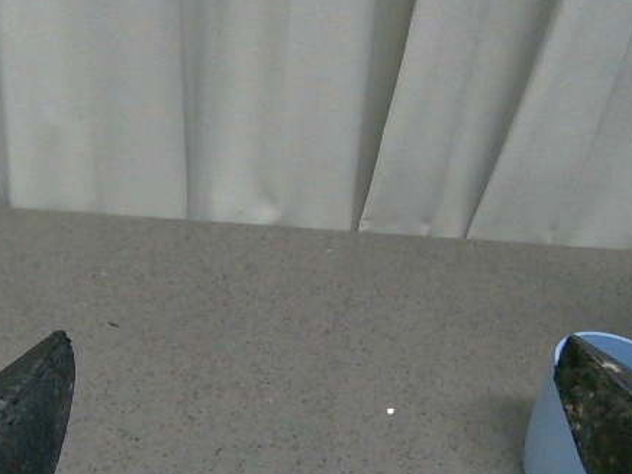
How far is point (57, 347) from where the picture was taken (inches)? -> About 3.5 in from the camera.
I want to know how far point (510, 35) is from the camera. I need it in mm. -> Roughly 578 mm from the viewpoint.
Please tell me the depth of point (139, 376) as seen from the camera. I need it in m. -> Close to 0.450 m.
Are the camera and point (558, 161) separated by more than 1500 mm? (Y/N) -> N.
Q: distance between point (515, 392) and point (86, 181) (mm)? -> They're about 484 mm apart.
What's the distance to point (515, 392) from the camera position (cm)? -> Roughly 49.1 cm from the viewpoint.
